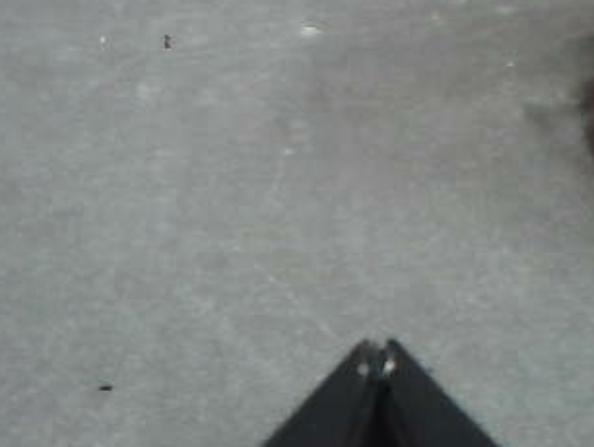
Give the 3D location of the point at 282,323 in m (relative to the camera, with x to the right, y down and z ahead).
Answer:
(-0.005, 0.034, 0.301)

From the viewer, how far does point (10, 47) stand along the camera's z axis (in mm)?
469

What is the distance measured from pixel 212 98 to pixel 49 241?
122mm

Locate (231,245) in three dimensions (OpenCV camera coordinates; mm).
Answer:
(-24, 8, 335)

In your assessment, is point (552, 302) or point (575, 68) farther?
point (575, 68)

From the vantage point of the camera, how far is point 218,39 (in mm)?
479

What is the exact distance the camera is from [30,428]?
0.269 meters

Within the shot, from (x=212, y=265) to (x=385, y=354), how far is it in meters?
0.208

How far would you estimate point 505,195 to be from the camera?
35.9 cm

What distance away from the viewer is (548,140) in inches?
15.47

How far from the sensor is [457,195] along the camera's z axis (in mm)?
360

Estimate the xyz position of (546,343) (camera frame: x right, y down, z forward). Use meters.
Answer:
(0.083, 0.040, 0.290)

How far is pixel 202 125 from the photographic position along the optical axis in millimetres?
406

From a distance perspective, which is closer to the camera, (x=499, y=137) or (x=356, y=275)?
(x=356, y=275)

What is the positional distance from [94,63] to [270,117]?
10.5 centimetres

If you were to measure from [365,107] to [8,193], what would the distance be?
0.163 metres

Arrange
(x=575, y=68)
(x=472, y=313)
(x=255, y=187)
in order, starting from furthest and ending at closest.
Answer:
(x=575, y=68)
(x=255, y=187)
(x=472, y=313)

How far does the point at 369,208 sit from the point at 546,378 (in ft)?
0.347

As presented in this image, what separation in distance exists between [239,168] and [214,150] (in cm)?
1.8

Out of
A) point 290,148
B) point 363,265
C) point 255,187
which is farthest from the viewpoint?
point 290,148

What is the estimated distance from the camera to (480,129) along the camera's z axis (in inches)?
15.81

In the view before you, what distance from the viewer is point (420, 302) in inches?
12.12

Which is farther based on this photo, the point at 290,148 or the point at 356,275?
the point at 290,148
